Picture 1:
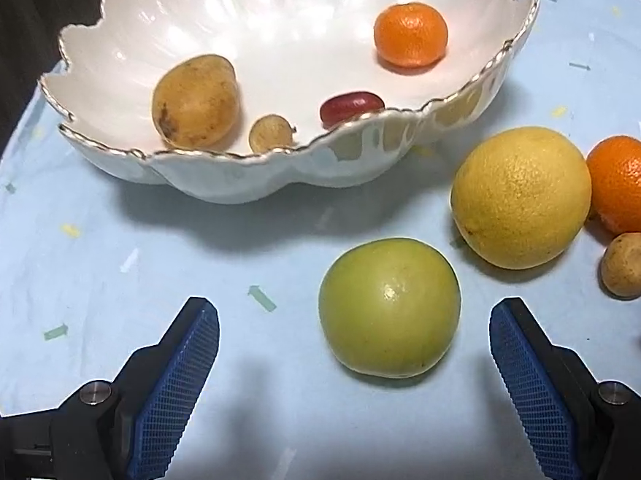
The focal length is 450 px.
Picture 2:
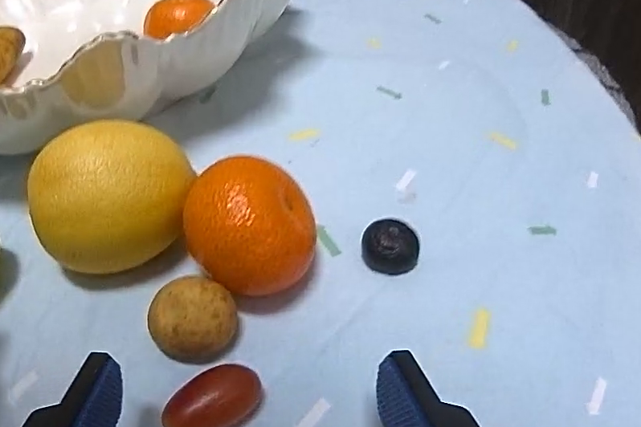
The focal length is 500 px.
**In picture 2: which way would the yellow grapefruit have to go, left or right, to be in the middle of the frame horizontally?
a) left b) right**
b

